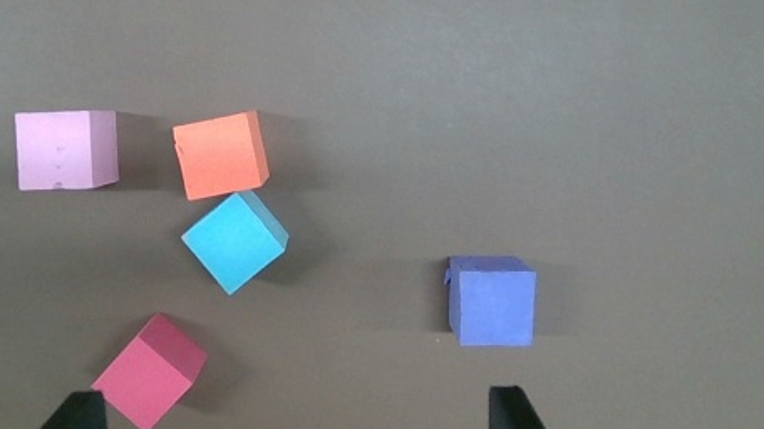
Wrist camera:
The red block at (x=149, y=372) stays put; if you carried the purple block at (x=493, y=300) there, would you move it right or left across the image?
=> left
Does the red block at (x=149, y=372) measure over 5 centimetres across?
=> yes
Which way does the purple block at (x=493, y=300) have to go in the picture to reach the red block at (x=149, y=372)? Up or down?
=> down
